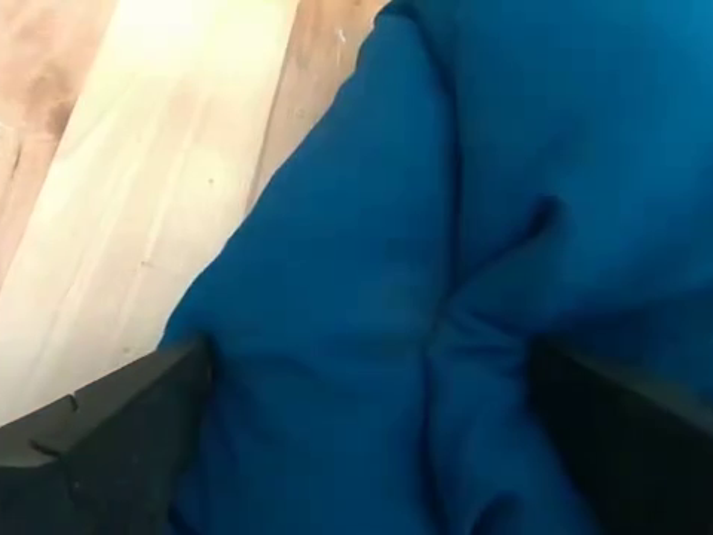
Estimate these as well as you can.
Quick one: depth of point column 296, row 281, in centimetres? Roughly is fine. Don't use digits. ten centimetres
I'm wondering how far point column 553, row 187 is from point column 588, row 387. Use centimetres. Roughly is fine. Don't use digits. four centimetres
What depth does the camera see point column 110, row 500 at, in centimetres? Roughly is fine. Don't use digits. seven centimetres
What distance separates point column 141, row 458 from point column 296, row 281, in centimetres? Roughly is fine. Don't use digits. four centimetres
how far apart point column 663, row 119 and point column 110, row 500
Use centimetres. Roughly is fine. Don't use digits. twelve centimetres
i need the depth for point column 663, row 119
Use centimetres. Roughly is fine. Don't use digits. nine centimetres
